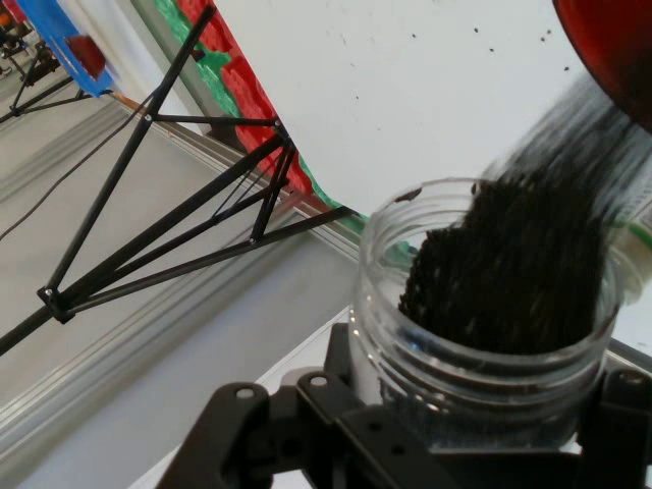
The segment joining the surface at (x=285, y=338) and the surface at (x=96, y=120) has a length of 198.8 cm.
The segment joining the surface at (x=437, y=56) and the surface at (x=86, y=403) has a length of 93.5 cm.
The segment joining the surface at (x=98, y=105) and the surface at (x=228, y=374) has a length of 214.1 cm.
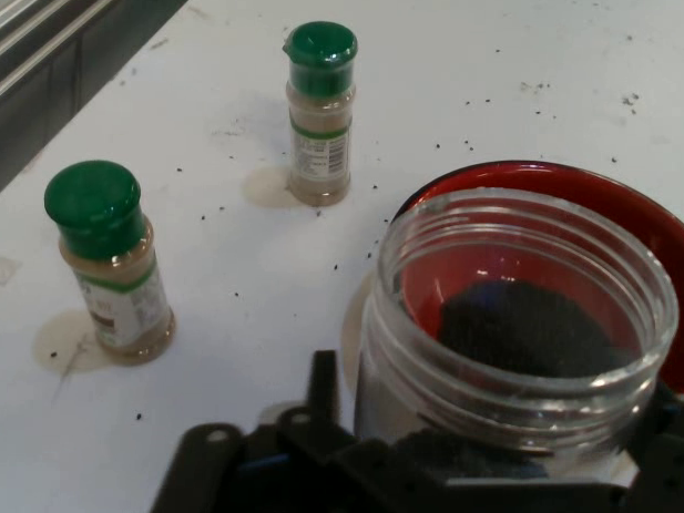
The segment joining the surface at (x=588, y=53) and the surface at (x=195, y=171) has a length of 32.4 cm.
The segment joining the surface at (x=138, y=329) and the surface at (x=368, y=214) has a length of 15.6 cm.
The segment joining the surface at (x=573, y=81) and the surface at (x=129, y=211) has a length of 37.1 cm.
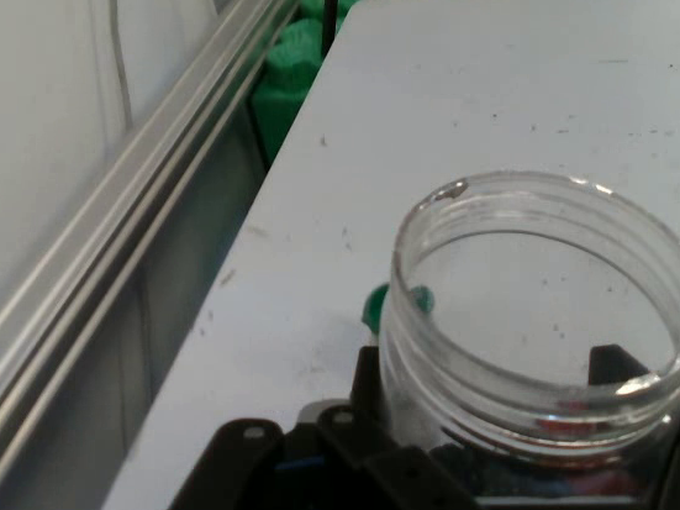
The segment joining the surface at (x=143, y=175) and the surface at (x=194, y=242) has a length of 24.4 cm.
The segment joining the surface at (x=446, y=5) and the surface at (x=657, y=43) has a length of 23.8 cm.
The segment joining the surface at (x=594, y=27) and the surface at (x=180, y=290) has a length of 55.8 cm.
